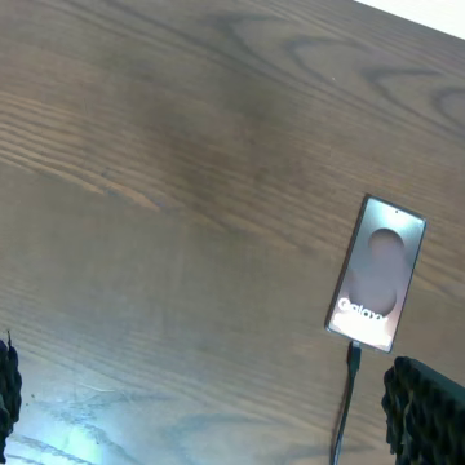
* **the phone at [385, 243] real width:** 3.0 inches
